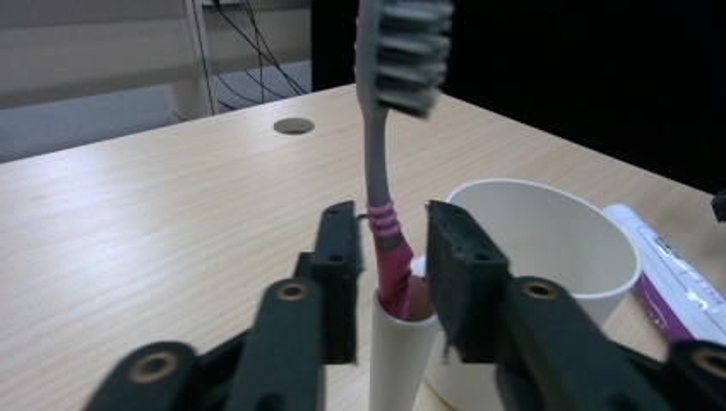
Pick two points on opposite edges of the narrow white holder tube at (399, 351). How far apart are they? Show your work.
Physical size ≈ 1.9 cm
Edges: (372, 351), (429, 353)
Size in the image = √((429 - 372)² + (353 - 351)²) = 57 px
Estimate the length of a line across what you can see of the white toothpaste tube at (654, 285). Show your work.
Physical size ≈ 3.8 cm
Edges: (639, 301), (682, 258)
Size in the image = √((682 - 639)² + (301 - 258)²) = 61 px
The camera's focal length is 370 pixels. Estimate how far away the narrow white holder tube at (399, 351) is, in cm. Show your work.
Distance from the camera = focal length · physical size / size in the image = 370 · 1.9 / 57 = 12.3 cm
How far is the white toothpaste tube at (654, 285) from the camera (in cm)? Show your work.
Distance from the camera = focal length · physical size / size in the image = 370 · 3.8 / 61 = 23.0 cm
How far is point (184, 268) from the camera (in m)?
0.25
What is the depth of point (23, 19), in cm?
108.9
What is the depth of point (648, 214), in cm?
33.9
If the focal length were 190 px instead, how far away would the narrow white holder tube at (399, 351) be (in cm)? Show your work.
Distance from the camera = focal length · physical size / size in the image = 190 · 1.9 / 57 = 6.3 cm
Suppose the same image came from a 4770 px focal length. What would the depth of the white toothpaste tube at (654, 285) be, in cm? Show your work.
Distance from the camera = focal length · physical size / size in the image = 4770 · 3.8 / 61 = 297.1 cm
